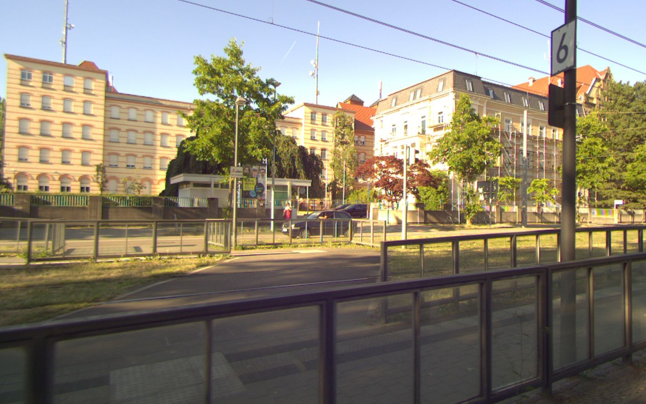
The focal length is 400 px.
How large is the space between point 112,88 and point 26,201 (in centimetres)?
5347

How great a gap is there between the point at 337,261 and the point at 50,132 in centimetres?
7040

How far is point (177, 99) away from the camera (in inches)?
2897

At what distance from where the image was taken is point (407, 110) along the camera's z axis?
54.9 m

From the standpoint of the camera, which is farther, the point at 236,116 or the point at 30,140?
the point at 30,140

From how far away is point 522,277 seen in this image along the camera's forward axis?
7489 mm

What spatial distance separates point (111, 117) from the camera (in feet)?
226

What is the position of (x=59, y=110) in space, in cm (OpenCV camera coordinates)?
(-4131, -1385, 6484)

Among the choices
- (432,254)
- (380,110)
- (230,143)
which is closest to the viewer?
(432,254)

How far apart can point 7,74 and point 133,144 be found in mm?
18921

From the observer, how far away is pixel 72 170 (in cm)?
6572

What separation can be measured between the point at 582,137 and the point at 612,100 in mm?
27280

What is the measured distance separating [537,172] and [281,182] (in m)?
42.7

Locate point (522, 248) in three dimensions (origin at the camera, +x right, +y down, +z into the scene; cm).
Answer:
(623, 141, 1213)

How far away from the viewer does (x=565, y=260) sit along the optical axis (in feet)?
9.94

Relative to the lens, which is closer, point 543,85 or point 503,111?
point 543,85

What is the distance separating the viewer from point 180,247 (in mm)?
10322

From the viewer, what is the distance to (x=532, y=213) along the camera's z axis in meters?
42.8

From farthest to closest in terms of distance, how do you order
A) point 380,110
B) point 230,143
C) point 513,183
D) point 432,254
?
point 380,110 → point 513,183 → point 230,143 → point 432,254

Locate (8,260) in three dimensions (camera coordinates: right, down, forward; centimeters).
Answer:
(-682, 121, 911)

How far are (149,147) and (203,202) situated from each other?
156ft

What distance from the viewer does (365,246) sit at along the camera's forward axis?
12.7 metres
